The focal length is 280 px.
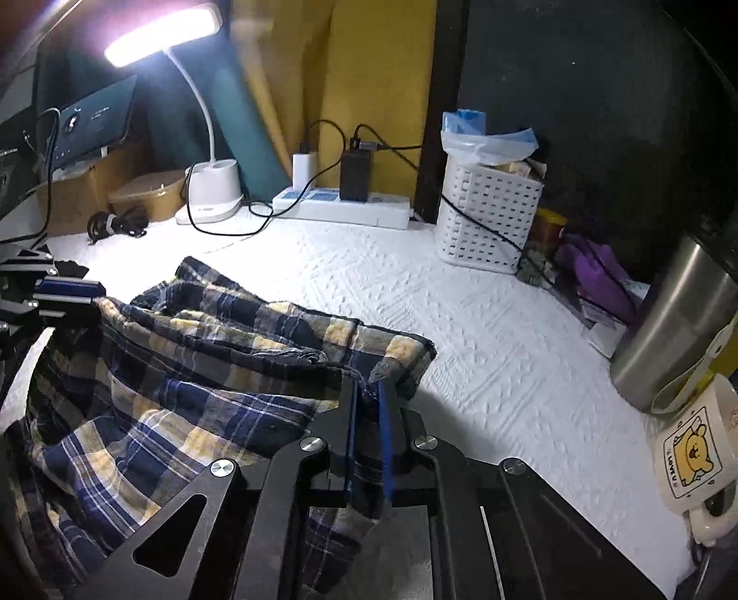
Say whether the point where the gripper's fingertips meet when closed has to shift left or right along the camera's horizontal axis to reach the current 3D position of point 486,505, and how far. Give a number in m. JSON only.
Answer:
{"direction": "right", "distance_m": 0.032}

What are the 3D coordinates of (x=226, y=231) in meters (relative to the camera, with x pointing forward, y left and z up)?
(0.335, 0.187, 0.114)

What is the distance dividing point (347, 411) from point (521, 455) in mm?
127

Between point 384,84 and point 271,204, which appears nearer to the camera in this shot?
point 384,84

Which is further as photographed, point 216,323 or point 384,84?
point 384,84

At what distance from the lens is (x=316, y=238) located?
32.6 cm

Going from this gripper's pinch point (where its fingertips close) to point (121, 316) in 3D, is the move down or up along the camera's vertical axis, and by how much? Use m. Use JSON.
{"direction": "up", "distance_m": 0.036}

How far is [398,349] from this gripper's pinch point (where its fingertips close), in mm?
29

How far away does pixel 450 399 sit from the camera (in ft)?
0.58

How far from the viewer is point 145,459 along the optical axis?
8.9cm

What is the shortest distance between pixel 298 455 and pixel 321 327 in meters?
0.09

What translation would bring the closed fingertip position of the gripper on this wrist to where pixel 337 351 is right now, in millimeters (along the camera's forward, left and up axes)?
(23, 16, 18)

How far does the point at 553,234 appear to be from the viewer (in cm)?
30.6

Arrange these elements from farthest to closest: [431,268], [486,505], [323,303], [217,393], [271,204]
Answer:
[271,204] > [431,268] > [323,303] > [217,393] > [486,505]

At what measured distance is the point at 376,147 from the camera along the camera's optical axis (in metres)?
0.31

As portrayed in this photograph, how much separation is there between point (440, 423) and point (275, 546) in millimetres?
141

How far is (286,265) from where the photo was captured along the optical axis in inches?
11.09

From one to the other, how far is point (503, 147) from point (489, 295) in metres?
0.14

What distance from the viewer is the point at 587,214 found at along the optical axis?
0.30 m

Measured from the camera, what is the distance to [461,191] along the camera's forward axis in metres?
0.25

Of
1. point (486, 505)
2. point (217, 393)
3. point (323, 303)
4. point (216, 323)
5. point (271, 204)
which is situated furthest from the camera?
point (271, 204)

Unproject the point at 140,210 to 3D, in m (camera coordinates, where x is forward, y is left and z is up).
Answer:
(0.322, 0.358, 0.169)

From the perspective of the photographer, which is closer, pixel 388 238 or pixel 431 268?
pixel 431 268

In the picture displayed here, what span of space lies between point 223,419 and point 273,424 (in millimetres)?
25

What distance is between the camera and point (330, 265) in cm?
28.5

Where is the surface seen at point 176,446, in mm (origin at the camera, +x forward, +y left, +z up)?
(97, 85, -59)

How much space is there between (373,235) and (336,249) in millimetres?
57
